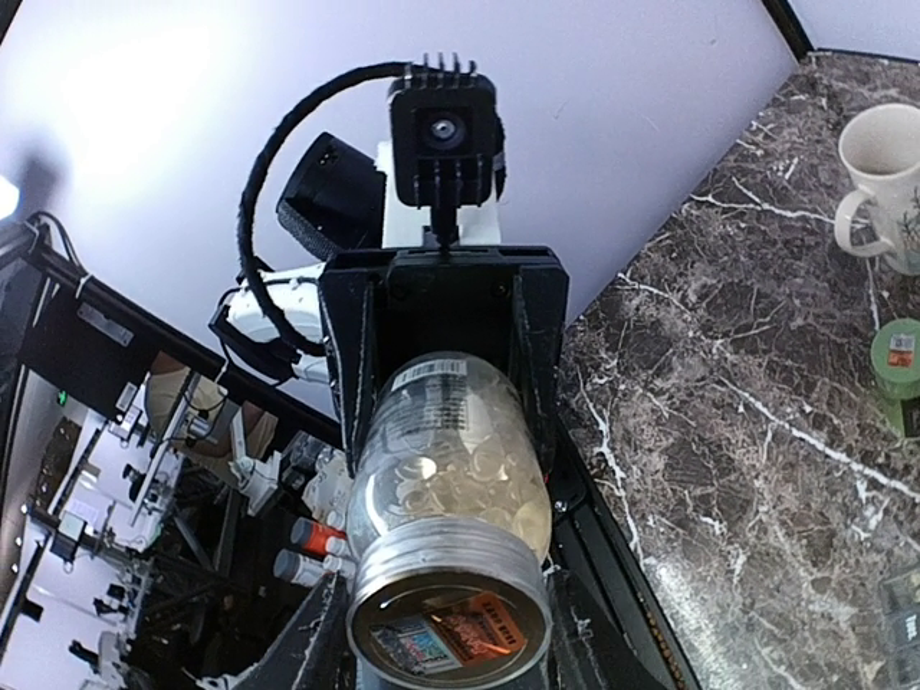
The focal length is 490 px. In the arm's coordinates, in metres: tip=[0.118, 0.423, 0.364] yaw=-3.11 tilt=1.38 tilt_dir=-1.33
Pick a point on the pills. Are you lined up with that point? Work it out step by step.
Pills: at (460, 482)
Spot straight below the gripper: (448, 595)
Error right in the picture ≈ 0.006 m
Error up in the picture ≈ 0.026 m
Picture right, in the arm's axes = (cos(yaw), sin(yaw)) = (cos(-3.11), sin(-3.11)) = (-1.000, -0.032)
Picture up, in the arm's axes = (-sin(yaw), cos(yaw)) = (0.032, -1.000)
Move = error right × picture right + error up × picture up = 0.006 × (-1.000, -0.032) + 0.026 × (0.032, -1.000) = (-0.005, -0.026) m
Goal = tip + move = (0.118, 0.423) + (-0.005, -0.026) = (0.113, 0.397) m
Length of the move = √((-0.005)² + (-0.026)²) = 0.026 m
Lined up (within 0.02 m)? 0.026 ≥ 0.02, so no
